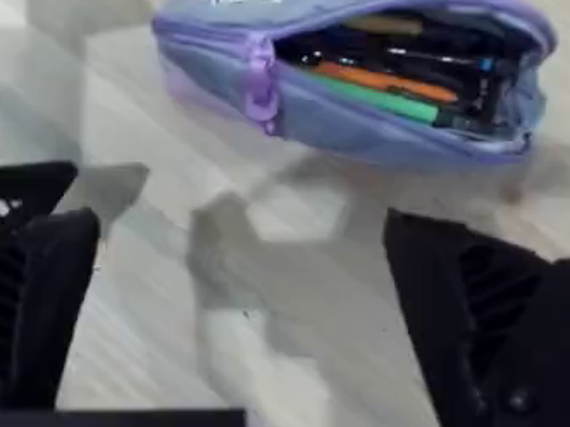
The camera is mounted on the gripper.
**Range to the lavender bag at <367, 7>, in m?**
~0.294 metres

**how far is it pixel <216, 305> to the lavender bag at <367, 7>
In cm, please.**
~21.7 centimetres

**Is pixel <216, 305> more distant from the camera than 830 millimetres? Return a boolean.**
False

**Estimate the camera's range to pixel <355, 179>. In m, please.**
~0.403 metres

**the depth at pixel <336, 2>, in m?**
~0.303 metres

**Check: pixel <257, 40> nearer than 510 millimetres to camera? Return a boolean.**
True

